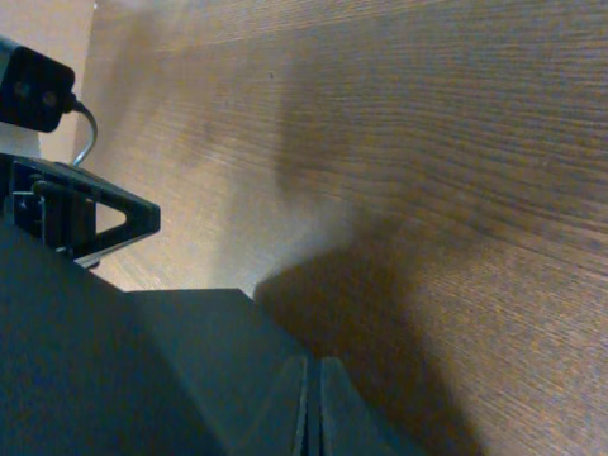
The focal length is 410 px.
the depth at the spot at pixel column 289, row 234?
A: 0.132 m
B: 0.271 m
C: 0.555 m
D: 1.138 m
Answer:
B
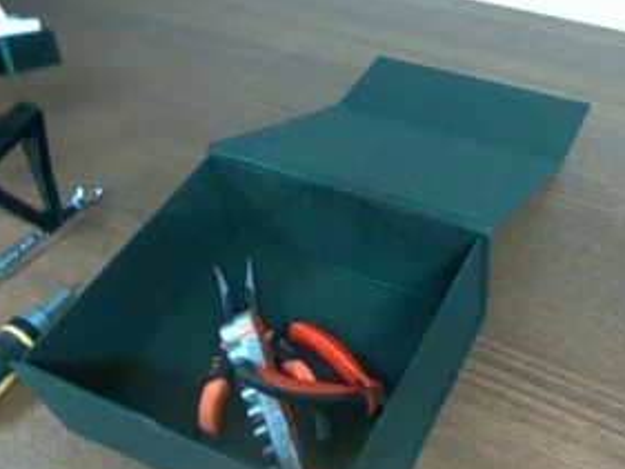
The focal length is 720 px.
the depth at the spot at pixel column 141, row 81?
A: 0.349 m
B: 1.453 m
C: 0.171 m
D: 0.713 m
Answer:
D
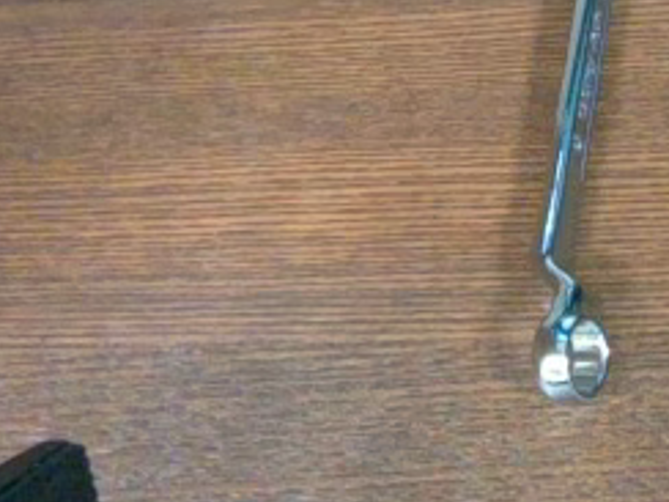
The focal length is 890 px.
the depth at the spot at pixel column 379, row 6?
A: 0.247 m
B: 0.128 m
Answer:
A
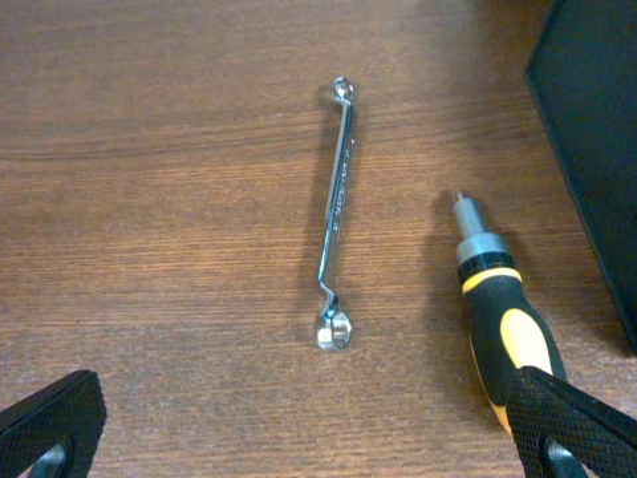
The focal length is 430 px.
the depth at the spot at pixel column 228, row 167?
A: 0.398 m
B: 0.154 m
C: 0.640 m
D: 0.247 m
Answer:
D
